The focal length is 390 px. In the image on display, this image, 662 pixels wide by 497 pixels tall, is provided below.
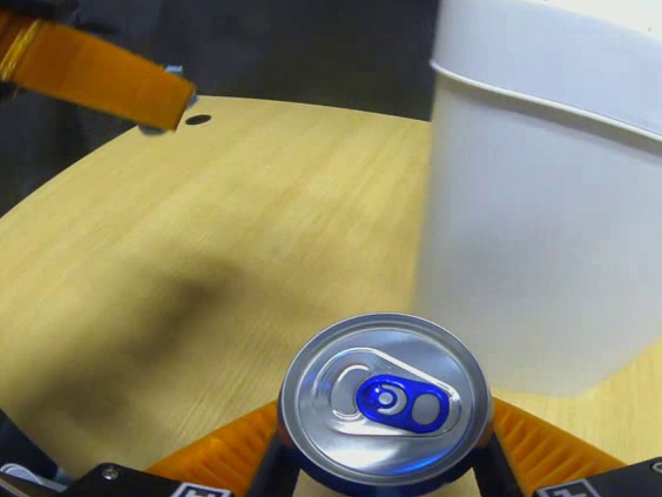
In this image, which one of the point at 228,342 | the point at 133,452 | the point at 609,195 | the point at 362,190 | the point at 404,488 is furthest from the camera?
the point at 362,190

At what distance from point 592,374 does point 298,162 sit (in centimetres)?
49.4

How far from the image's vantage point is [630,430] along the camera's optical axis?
0.218 metres

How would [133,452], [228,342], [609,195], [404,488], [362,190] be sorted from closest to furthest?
[404,488]
[609,195]
[133,452]
[228,342]
[362,190]

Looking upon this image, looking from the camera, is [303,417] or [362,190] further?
[362,190]

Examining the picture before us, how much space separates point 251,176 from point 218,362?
0.328m

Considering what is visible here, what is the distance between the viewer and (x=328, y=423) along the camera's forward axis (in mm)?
110

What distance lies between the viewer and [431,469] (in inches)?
3.78

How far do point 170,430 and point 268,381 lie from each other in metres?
0.100

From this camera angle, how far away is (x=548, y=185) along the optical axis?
0.468ft

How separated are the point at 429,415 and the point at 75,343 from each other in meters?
0.380

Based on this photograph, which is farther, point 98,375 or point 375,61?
point 375,61

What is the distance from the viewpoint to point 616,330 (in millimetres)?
183

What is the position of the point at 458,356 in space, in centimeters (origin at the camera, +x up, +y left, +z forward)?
(-4.3, -4.3, 12.0)

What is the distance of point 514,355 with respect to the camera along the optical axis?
0.234m

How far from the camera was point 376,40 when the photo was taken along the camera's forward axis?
55.9cm

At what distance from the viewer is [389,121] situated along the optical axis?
66.6cm

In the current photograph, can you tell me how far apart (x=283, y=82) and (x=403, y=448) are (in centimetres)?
79.8

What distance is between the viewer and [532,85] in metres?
0.115

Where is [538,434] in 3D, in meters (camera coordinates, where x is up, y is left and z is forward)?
(-0.075, -0.069, 0.101)

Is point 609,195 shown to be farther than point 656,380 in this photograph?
No

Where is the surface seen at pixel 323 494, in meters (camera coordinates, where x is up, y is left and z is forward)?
(-0.199, 0.012, 0.215)

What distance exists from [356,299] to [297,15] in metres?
0.589
